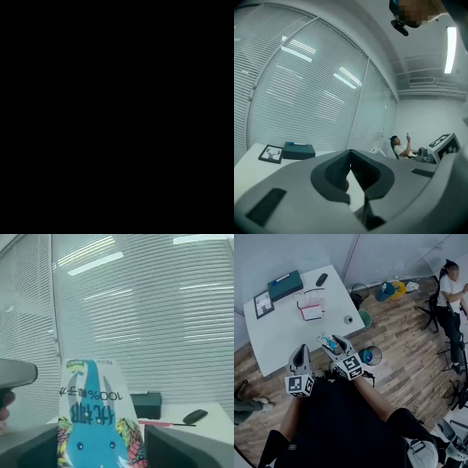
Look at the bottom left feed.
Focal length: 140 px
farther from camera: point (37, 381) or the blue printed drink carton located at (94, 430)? point (37, 381)
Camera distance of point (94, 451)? 7.2 cm
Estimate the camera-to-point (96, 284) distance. 73.4 cm
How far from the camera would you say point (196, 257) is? 54.5 cm
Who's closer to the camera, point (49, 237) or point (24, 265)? point (49, 237)
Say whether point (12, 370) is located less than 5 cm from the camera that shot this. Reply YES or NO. NO
